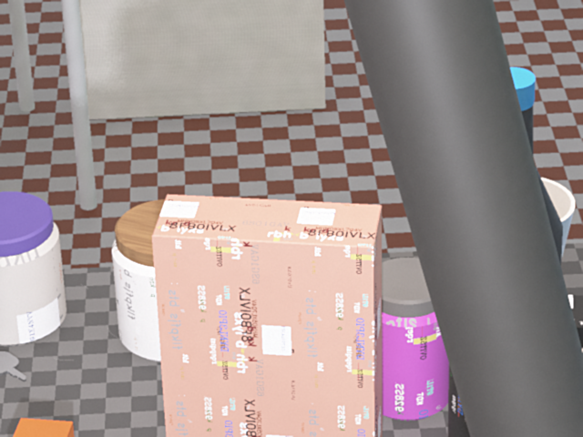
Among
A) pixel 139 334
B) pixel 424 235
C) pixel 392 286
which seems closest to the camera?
pixel 424 235

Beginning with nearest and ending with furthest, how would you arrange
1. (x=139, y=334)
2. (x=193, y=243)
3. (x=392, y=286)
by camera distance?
(x=193, y=243)
(x=392, y=286)
(x=139, y=334)

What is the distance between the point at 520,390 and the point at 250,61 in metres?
2.689

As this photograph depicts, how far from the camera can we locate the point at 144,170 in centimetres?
364.0

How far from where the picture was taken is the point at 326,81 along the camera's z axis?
3.903 metres

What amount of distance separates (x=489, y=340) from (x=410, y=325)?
1.352ft

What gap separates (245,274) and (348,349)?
89mm

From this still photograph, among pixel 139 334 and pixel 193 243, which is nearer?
pixel 193 243

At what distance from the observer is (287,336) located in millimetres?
1415

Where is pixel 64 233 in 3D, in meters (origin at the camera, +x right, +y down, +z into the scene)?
(-0.379, 0.025, 3.471)

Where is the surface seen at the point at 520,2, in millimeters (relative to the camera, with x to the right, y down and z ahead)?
(459, -433, 4167)

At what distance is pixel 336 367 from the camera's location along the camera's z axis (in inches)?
56.01

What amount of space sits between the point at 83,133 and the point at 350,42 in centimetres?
76.9

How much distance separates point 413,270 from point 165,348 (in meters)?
0.201

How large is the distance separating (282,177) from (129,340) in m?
2.006

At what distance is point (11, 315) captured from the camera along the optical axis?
1.615 m

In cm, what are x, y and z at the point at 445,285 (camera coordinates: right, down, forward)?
(8.0, 3.5, 107.4)

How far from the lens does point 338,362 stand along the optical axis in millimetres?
1420

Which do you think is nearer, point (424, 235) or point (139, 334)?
point (424, 235)

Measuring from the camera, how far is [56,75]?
12.967ft

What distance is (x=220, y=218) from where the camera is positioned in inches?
55.22

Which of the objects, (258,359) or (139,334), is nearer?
(258,359)

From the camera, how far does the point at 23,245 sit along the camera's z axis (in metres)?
1.591
